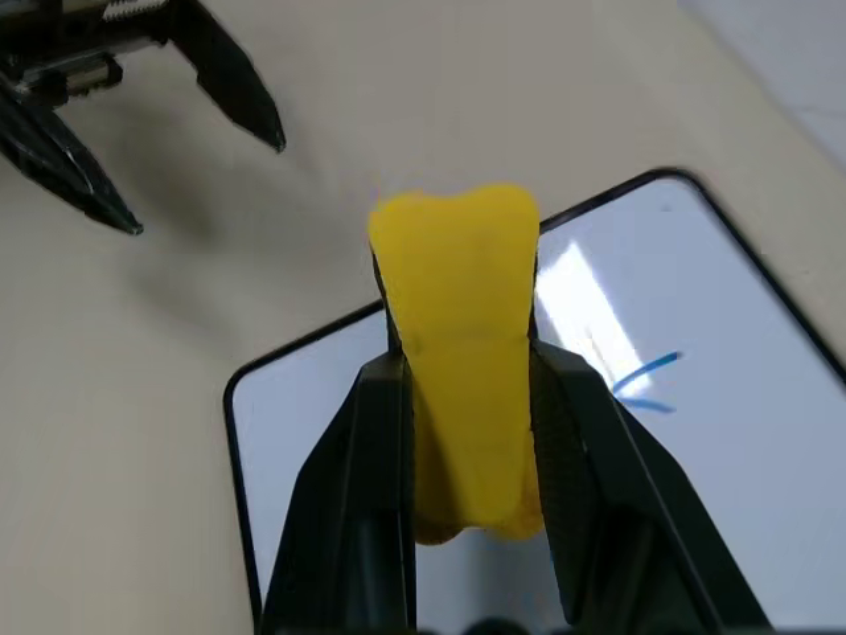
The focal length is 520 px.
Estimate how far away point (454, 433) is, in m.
0.091
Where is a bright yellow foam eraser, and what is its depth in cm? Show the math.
Location: (456, 254)
Opposite edges: (452, 197), (469, 525)
Apparent size = sqrt((469 - 452)^2 + (525 - 197)^2) = 328 px
Physical size ≈ 6.1 cm
Depth = focal length * physical size / apparent size = 520 * 6.1 / 328 = 9.7 cm
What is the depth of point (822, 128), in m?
0.201
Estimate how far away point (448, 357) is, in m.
0.094
